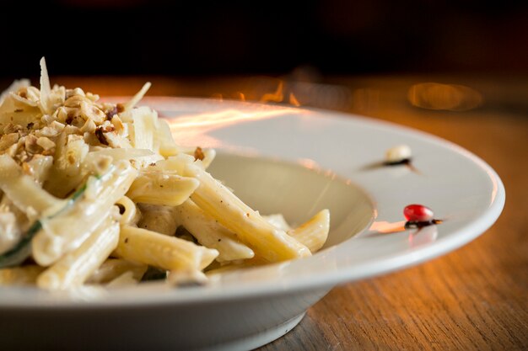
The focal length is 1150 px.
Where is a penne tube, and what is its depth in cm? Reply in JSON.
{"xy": [243, 220], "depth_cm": 37.9}
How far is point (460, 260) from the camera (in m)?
0.46
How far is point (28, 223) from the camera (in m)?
0.34
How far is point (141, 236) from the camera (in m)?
0.36
